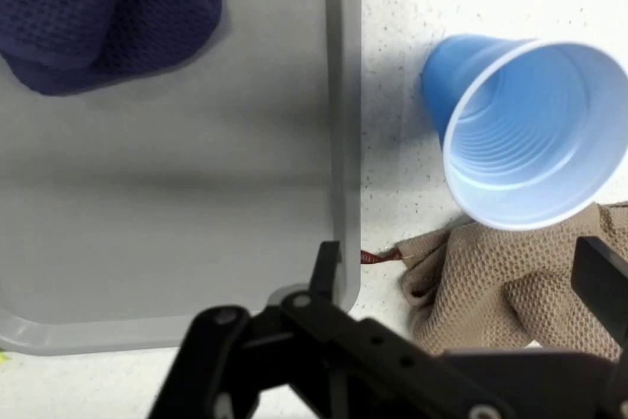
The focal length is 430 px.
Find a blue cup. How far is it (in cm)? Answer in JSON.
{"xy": [529, 98], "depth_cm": 26.5}
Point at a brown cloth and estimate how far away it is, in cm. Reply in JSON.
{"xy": [489, 294], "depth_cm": 35.9}
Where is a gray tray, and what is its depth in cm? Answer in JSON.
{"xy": [177, 182], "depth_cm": 30.5}
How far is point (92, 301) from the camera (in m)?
0.347
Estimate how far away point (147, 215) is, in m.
0.315
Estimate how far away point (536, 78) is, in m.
0.255
